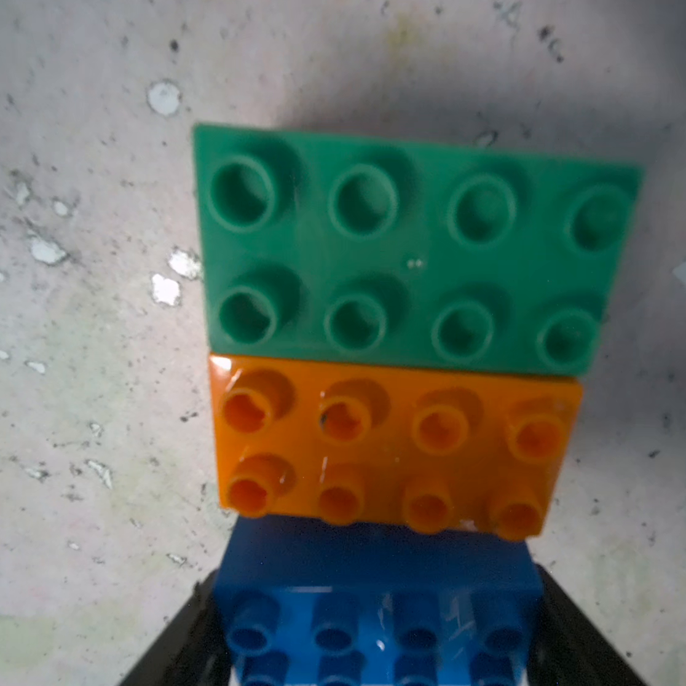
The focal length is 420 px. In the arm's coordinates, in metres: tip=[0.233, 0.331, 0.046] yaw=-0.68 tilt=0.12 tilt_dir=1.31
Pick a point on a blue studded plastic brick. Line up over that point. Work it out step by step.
Blue studded plastic brick: at (375, 564)
Where the gripper would land: (367, 581)
Error right in the picture ≈ 0.001 m
Error up in the picture ≈ 0.013 m
Picture right, in the arm's axes = (cos(yaw), sin(yaw)) = (cos(-0.68), sin(-0.68)) = (0.778, -0.629)
Picture up, in the arm's axes = (-sin(yaw), cos(yaw)) = (0.629, 0.778)
Move = error right × picture right + error up × picture up = 0.001 × (0.778, -0.629) + 0.013 × (0.629, 0.778) = (0.009, 0.009) m
Goal = tip + move = (0.233, 0.331) + (0.009, 0.009) = (0.242, 0.340) m
Distance to move = √(0.009² + 0.009²) = 0.013 m
Lined up before the move (within 0.02 m)? 0.013 < 0.02, so yes
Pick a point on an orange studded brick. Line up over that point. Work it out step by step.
Orange studded brick: at (397, 450)
Where the gripper would land: (367, 581)
Error right in the picture ≈ 0.005 m
Error up in the picture ≈ 0.039 m
Picture right, in the arm's axes = (cos(yaw), sin(yaw)) = (cos(-0.68), sin(-0.68)) = (0.778, -0.629)
Picture up, in the arm's axes = (-sin(yaw), cos(yaw)) = (0.629, 0.778)
Move = error right × picture right + error up × picture up = 0.005 × (0.778, -0.629) + 0.039 × (0.629, 0.778) = (0.028, 0.027) m
Goal = tip + move = (0.233, 0.331) + (0.028, 0.027) = (0.261, 0.358) m
Distance to move = √(0.028² + 0.027²) = 0.039 m
Lined up before the move (within 0.02 m)? 0.039 ≥ 0.02, so no
